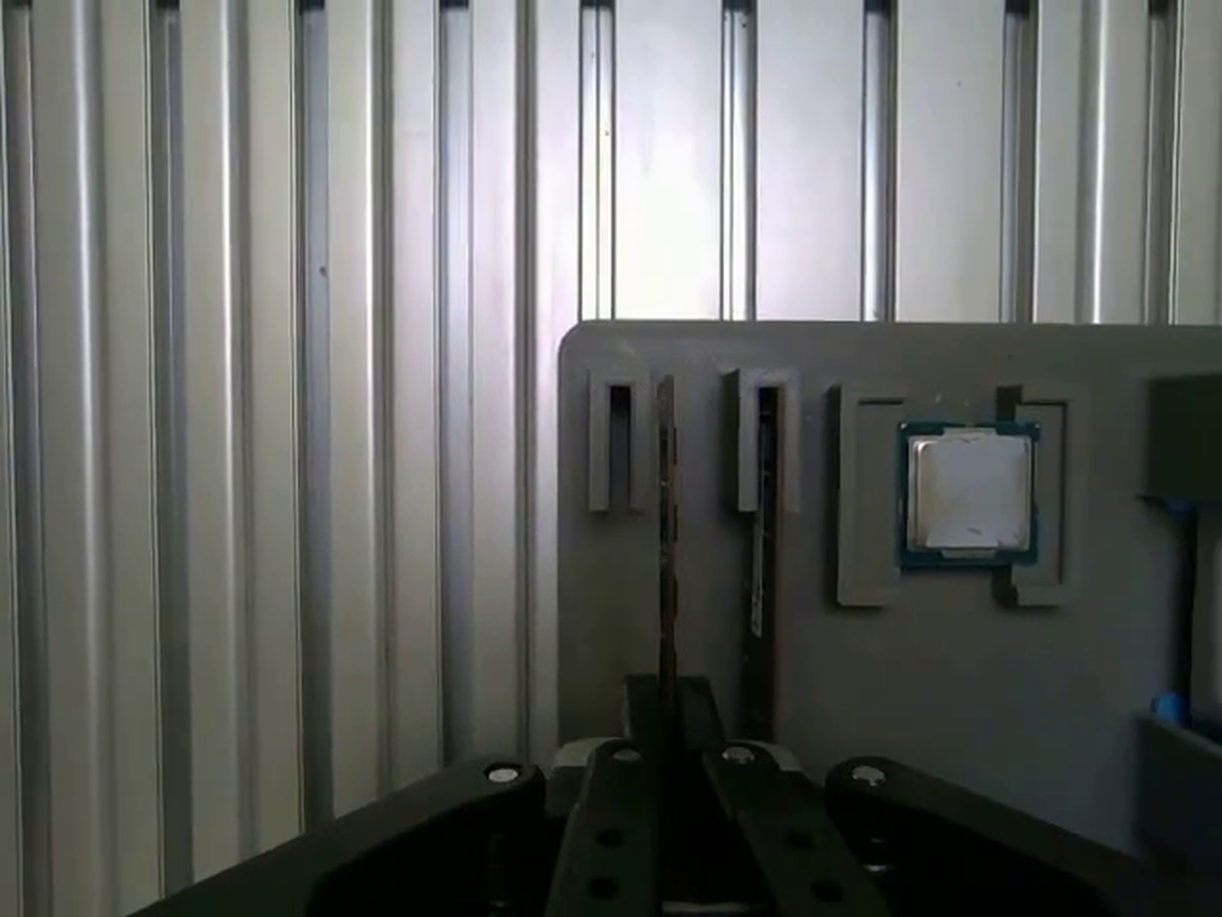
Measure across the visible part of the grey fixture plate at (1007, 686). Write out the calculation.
Real size ≈ 16.9 cm
Edges: (559, 580), (1176, 588)
Size in pixels = √((1176 - 559)² + (588 - 580)²) = 617 px
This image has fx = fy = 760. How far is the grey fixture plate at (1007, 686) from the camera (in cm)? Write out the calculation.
Distance from the camera = focal length × real size / size in pixels = 760 × 16.9 / 617 = 20.8 cm
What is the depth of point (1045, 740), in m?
0.21
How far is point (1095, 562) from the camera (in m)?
0.20
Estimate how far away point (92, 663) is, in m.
0.21
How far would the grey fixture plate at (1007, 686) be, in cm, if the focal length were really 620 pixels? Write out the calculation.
Distance from the camera = focal length × real size / size in pixels = 620 × 16.9 / 617 = 17.0 cm
